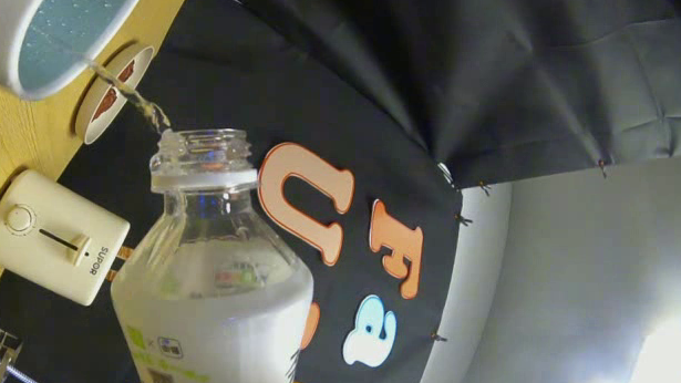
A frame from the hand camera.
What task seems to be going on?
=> Pouring liquid into a bottle
Need to know the nearer one: the cream box-shaped appliance at 54,236 or pixel 421,94.
=> The cream box-shaped appliance at 54,236.
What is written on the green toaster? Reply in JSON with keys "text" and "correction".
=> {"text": "SUPOR", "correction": "The toaster is cream, not green."}
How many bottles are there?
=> One
